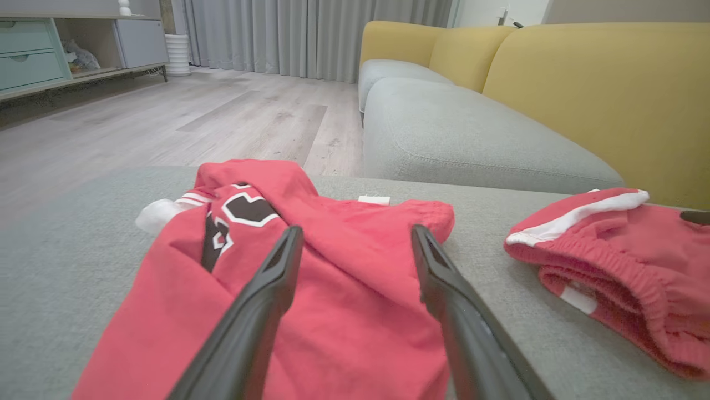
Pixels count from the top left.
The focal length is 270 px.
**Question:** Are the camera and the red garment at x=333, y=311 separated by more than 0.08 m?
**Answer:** Yes

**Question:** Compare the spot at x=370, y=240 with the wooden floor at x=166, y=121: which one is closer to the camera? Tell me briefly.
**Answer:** The spot at x=370, y=240 is closest.

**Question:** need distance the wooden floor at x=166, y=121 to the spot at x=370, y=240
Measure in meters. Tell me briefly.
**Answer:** I'd say 1.8 m.

